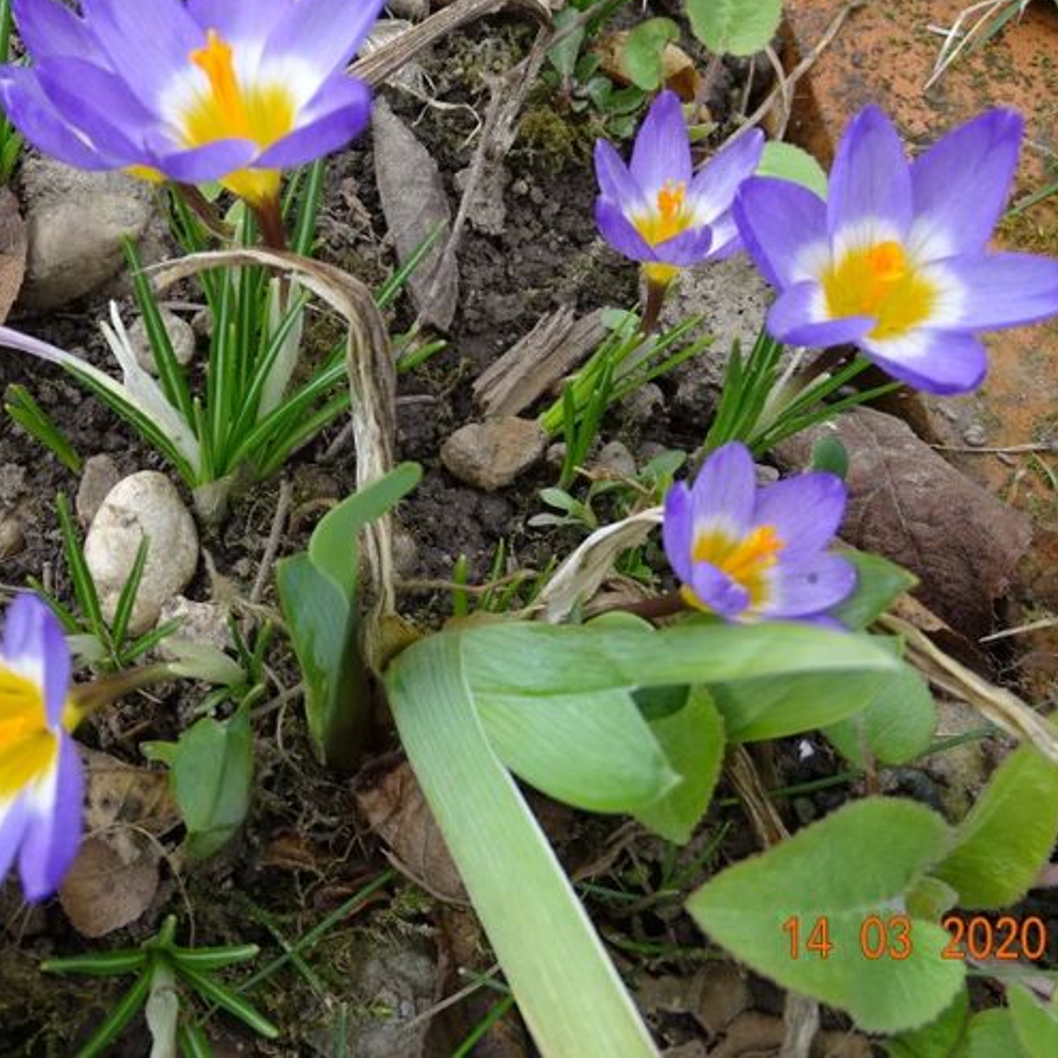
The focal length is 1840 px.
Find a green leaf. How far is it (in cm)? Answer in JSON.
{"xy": [845, 903], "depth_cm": 28.3}
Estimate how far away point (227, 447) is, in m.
0.35
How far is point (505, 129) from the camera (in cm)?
42.1
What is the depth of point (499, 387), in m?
0.39
